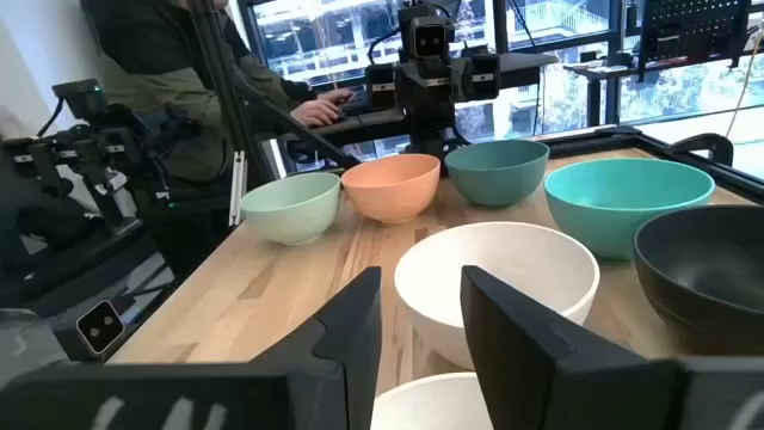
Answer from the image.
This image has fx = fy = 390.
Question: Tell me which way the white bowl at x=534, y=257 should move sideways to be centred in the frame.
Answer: Left

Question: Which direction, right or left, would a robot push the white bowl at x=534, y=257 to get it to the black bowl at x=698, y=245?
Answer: Right

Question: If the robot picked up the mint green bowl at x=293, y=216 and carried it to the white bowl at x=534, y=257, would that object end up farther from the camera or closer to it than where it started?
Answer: Closer

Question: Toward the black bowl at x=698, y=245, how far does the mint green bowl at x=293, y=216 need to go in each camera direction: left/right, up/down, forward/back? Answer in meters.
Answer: 0.383 m right, 0.024 m down, 0.193 m back

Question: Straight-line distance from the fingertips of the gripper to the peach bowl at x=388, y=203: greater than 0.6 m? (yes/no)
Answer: No

